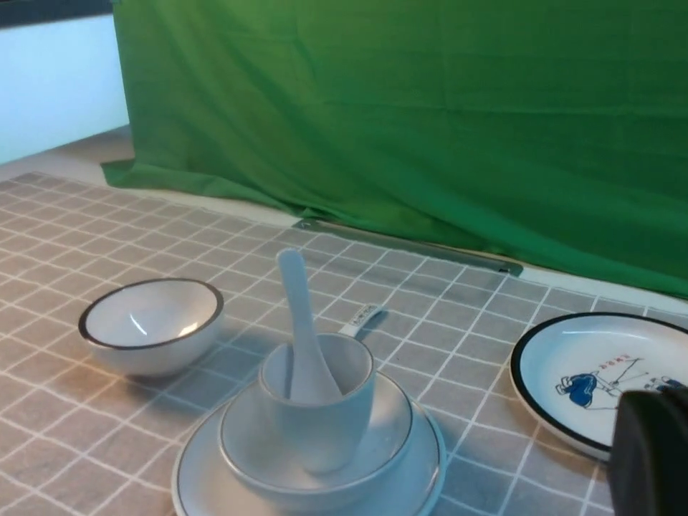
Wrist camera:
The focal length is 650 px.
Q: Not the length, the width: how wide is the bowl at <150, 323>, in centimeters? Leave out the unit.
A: 11.1
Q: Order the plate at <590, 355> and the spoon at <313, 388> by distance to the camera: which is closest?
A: spoon
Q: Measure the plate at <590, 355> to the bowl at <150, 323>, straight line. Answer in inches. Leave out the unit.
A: 15.2
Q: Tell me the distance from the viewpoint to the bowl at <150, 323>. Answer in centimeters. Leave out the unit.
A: 57.2
